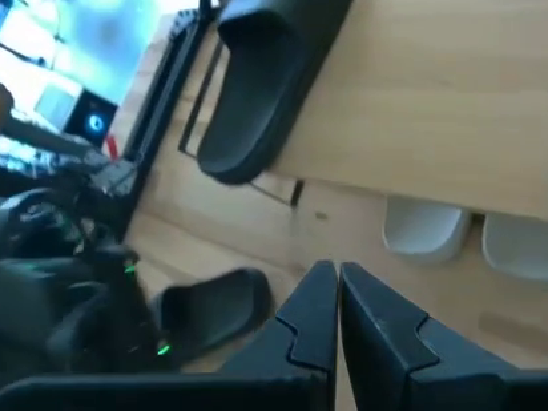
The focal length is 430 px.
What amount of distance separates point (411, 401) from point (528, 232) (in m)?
0.328

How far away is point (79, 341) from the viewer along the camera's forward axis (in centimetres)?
23.6

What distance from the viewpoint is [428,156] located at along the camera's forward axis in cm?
27.4

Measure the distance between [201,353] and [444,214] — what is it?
1.086 feet

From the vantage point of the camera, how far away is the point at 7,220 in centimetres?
27.0

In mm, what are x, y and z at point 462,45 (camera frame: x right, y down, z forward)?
(126, -107, 280)

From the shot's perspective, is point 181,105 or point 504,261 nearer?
point 504,261

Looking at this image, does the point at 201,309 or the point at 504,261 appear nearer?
the point at 504,261

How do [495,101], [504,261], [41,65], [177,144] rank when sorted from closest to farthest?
1. [495,101]
2. [504,261]
3. [177,144]
4. [41,65]

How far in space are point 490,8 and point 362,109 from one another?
106 millimetres

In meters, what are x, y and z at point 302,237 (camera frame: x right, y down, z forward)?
(0.034, 0.037, 0.507)

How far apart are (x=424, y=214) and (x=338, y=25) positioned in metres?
0.183

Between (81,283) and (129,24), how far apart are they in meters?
3.143

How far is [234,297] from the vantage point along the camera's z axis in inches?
20.22

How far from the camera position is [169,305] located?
0.556m

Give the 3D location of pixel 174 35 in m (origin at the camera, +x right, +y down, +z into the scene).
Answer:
(-0.178, -0.309, 0.797)

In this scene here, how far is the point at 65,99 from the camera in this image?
2138mm

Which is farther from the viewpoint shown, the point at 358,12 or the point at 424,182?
the point at 358,12

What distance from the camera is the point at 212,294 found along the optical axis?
53.9cm

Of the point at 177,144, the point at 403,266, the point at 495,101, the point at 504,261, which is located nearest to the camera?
the point at 495,101

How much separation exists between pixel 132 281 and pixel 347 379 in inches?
9.59

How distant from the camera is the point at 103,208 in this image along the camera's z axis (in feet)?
2.358

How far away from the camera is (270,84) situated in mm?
357
